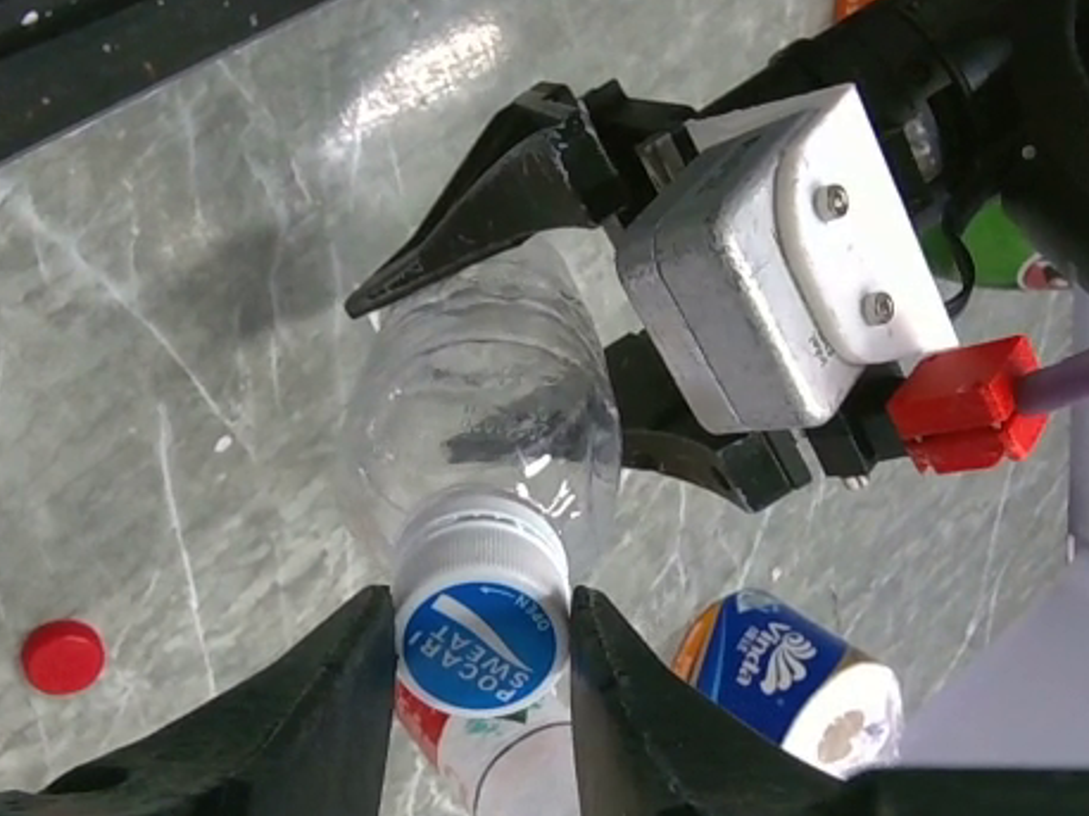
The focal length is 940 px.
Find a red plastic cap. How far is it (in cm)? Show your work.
Location: (63, 653)
Edges: (63, 622), (63, 693)
Span in pixels = 693 − 622 = 71 px
Real span ≈ 3.1 cm
Distance = focal length × real span ÷ span in pixels = 940 × 3.1 ÷ 71 = 41.0 cm
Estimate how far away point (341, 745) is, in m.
0.10
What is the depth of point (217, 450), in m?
0.40
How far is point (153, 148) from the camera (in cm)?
34.7
